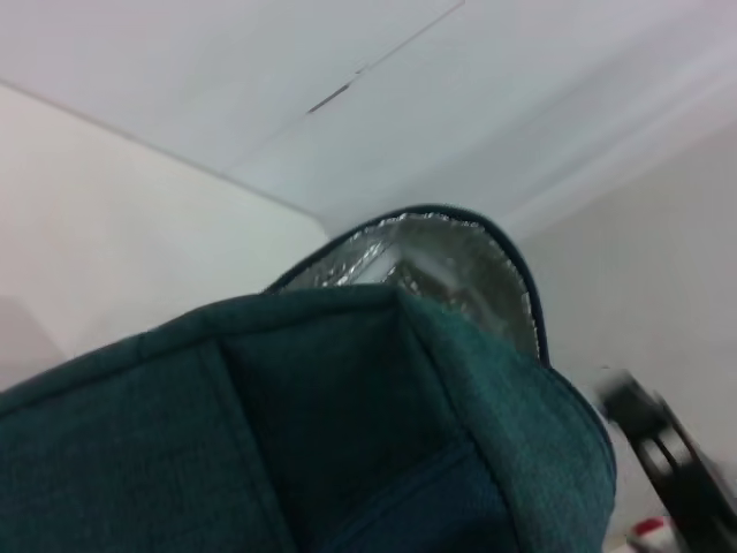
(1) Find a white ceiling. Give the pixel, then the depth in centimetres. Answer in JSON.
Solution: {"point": [232, 69], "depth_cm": 50.8}
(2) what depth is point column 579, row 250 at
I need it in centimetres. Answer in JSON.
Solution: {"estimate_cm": 166.5}
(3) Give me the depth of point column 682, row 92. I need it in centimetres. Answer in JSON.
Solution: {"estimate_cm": 113.1}
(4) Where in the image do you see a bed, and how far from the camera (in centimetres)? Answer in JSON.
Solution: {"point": null, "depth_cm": null}
